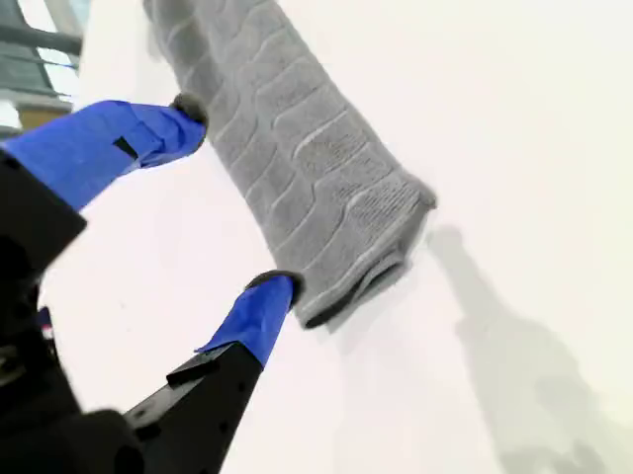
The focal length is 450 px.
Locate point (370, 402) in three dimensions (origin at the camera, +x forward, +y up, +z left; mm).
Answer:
(270, -100, -30)

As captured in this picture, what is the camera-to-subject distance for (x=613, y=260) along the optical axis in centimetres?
17.2

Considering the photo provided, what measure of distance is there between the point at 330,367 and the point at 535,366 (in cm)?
13.1

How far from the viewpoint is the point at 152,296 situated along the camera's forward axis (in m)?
0.438

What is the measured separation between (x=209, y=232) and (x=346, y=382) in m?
0.161

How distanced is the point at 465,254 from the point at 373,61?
4.47 inches

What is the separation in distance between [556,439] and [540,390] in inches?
0.83

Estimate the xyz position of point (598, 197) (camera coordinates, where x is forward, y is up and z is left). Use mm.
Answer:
(173, 15, -107)

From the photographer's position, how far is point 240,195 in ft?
1.061

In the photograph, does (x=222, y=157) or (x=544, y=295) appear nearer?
(x=544, y=295)

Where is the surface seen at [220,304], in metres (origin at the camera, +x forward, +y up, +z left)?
(0.355, -0.054, 0.080)

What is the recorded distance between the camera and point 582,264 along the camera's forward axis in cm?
18.0

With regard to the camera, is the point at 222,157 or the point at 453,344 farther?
the point at 222,157

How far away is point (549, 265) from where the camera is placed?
18.9 centimetres

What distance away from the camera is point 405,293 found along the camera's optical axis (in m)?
0.243

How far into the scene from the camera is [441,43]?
8.35 inches

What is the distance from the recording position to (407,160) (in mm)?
233

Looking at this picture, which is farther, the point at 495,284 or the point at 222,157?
the point at 222,157

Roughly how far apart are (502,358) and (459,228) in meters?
0.064

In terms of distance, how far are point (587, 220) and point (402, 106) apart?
104 millimetres

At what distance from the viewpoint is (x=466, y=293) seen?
218 millimetres
